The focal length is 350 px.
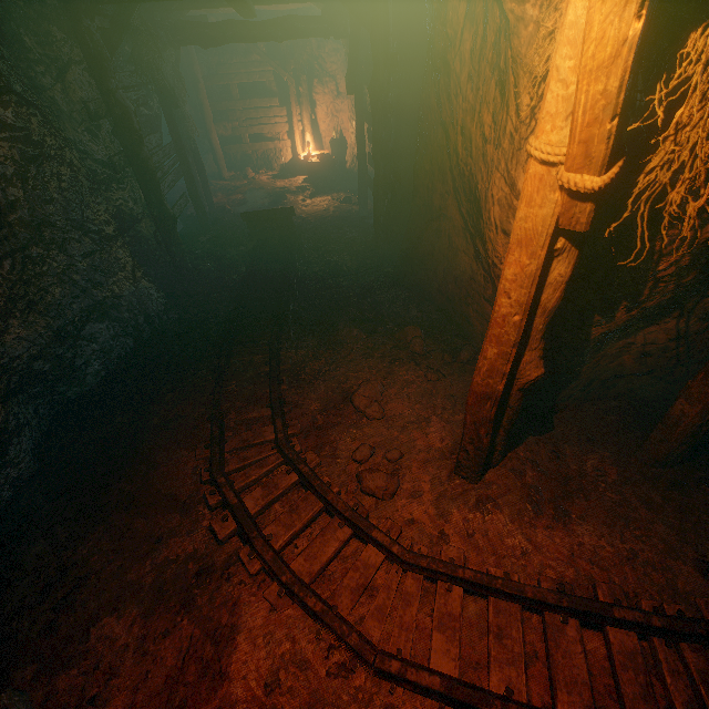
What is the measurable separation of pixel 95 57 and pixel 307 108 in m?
9.02

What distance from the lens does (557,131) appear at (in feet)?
5.41

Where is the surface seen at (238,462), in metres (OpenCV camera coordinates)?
(-1.25, 1.17, 3.84)

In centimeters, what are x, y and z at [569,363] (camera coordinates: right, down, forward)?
(234, 10, 385)

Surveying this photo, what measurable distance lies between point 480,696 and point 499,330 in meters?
2.38

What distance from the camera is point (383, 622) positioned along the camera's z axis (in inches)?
106

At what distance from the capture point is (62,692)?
2.59 metres

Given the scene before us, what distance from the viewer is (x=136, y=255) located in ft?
21.6

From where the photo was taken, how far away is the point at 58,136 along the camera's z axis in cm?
465

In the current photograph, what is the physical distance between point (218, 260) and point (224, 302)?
1895 millimetres

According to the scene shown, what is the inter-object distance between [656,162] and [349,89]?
802cm

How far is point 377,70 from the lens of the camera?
5.58 m

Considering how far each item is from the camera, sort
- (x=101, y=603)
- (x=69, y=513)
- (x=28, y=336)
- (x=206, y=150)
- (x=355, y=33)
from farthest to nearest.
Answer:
1. (x=206, y=150)
2. (x=355, y=33)
3. (x=28, y=336)
4. (x=69, y=513)
5. (x=101, y=603)

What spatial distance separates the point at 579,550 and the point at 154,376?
17.8 feet

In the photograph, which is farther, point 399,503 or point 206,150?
point 206,150

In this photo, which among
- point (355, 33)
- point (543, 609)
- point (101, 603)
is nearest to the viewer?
point (543, 609)

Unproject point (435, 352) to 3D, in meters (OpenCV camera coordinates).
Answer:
(1.17, -0.02, 5.08)

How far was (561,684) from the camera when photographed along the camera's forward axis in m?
2.38

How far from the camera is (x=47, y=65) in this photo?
4.91m

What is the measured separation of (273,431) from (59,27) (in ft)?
21.1

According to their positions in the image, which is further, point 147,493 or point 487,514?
point 147,493

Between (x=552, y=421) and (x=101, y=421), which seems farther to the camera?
(x=101, y=421)

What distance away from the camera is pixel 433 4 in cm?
383
